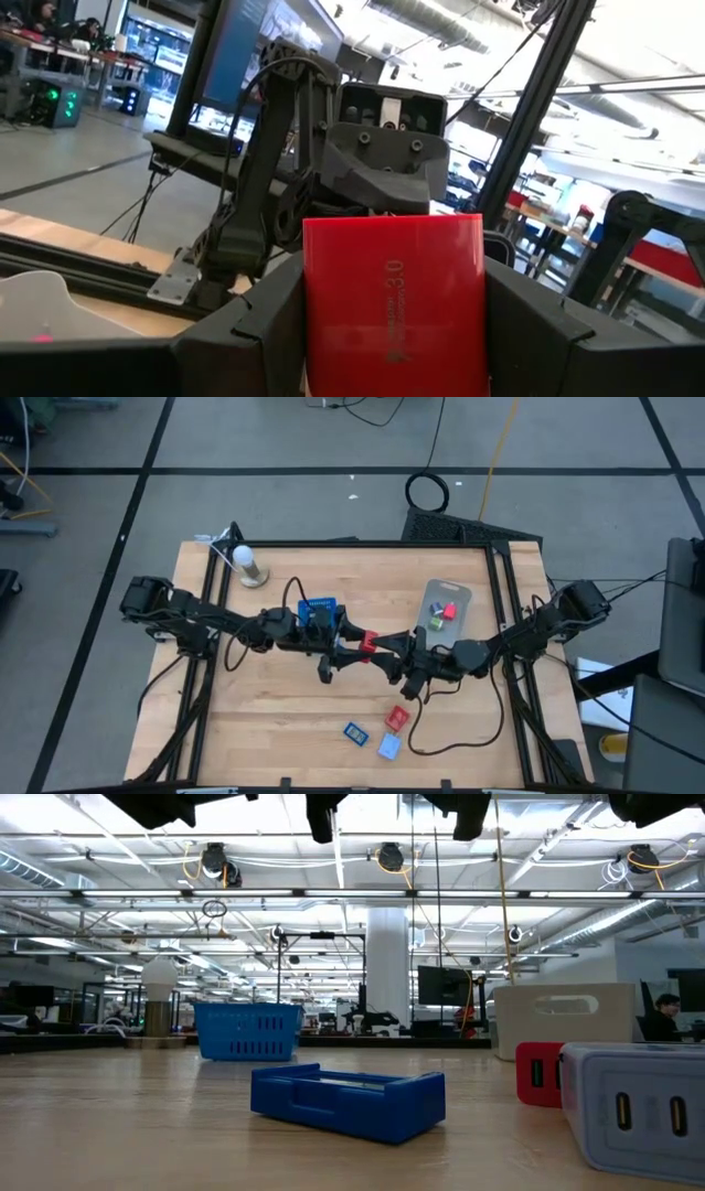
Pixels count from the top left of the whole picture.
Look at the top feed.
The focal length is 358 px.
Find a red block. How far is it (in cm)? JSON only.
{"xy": [394, 304], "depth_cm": 8.3}
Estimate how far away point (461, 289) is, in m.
0.083
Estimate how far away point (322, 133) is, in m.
0.350
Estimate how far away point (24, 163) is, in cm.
266.1
